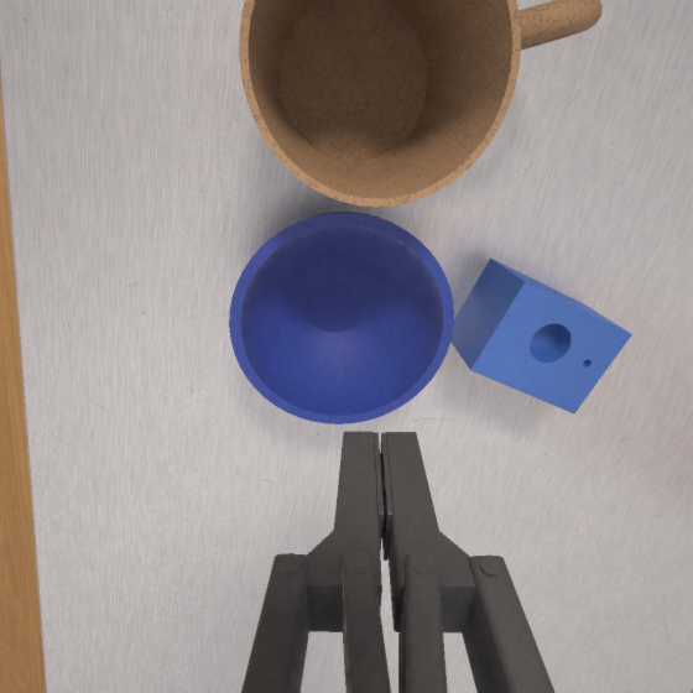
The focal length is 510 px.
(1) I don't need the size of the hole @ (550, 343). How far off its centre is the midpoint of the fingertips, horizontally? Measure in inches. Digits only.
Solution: 4
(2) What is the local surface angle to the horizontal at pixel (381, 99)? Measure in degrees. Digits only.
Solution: 0
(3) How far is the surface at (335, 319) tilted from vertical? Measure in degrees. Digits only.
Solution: 90
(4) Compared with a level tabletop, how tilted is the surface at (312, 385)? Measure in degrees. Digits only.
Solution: 69
